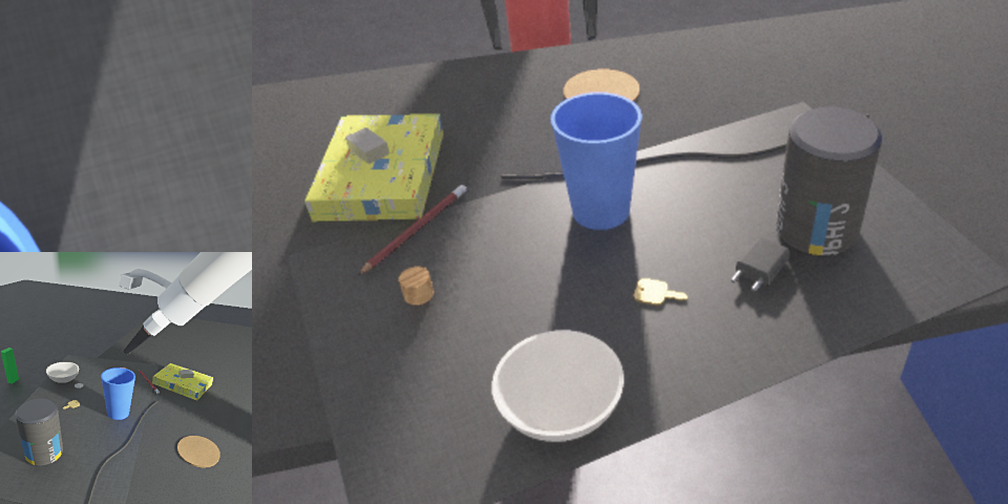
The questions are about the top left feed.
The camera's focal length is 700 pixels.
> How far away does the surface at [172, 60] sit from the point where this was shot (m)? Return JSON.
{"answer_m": 0.306}
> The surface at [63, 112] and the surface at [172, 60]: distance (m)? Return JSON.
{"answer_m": 0.052}
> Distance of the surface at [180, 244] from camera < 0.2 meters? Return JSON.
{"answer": false}
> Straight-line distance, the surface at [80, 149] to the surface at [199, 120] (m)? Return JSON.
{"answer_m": 0.052}
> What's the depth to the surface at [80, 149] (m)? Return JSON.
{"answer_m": 0.295}
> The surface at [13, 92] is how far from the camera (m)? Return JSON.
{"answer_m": 0.300}
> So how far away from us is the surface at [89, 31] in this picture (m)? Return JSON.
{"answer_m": 0.308}
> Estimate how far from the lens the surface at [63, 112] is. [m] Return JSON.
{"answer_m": 0.298}
